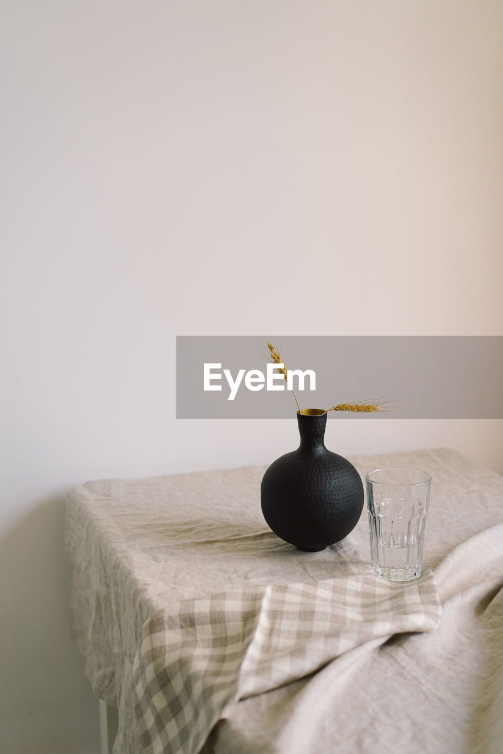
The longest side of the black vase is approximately 6.4 inches.
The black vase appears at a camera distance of 44.4 inches.
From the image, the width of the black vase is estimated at 4.6 inches.
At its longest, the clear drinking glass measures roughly 4.9 inches.
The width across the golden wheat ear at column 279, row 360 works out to 0.5 inches.
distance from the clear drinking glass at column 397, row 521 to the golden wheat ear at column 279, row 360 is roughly 9.0 inches
